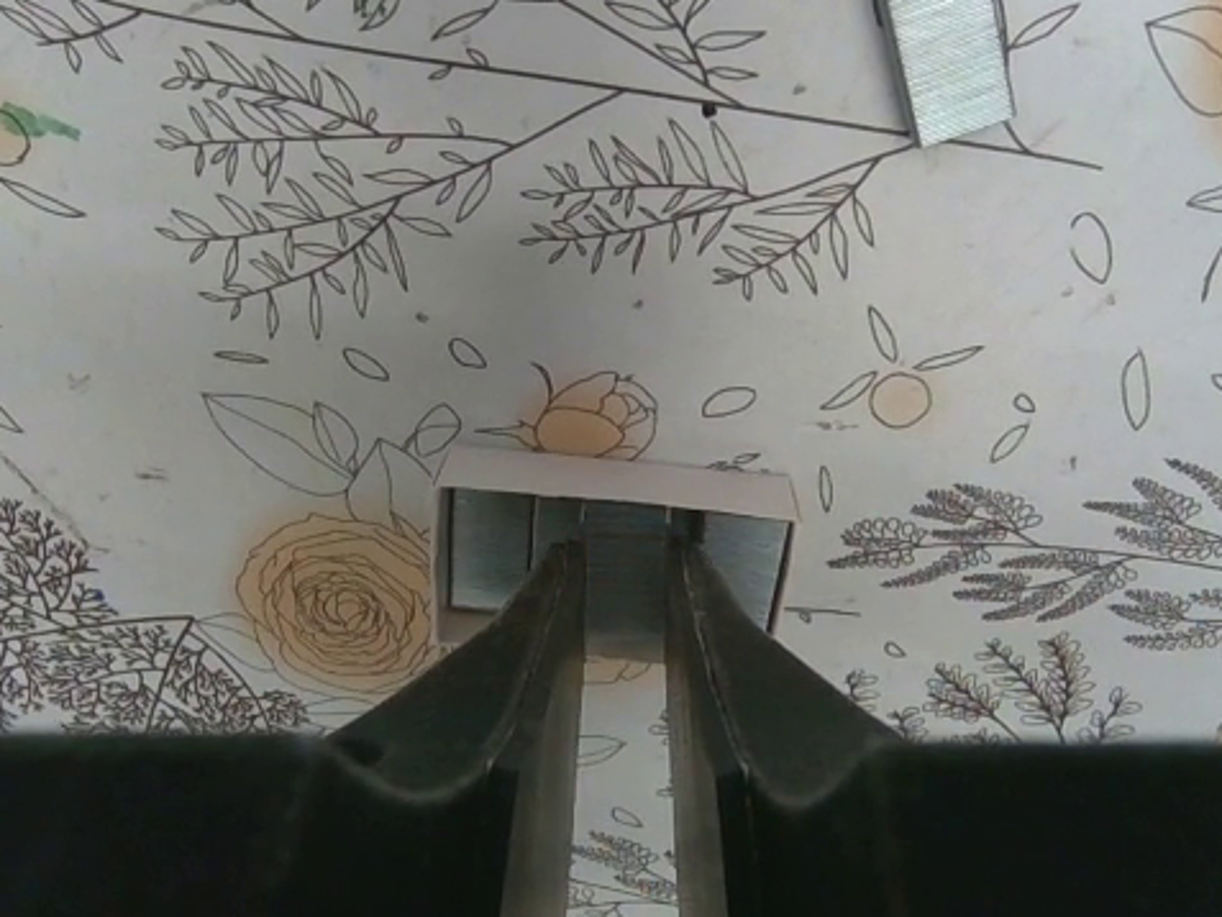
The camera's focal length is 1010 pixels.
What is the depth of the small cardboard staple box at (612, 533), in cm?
16.3
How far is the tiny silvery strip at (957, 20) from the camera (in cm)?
12.5
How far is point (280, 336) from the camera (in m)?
0.149
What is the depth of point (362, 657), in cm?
17.9
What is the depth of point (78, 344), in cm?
15.0
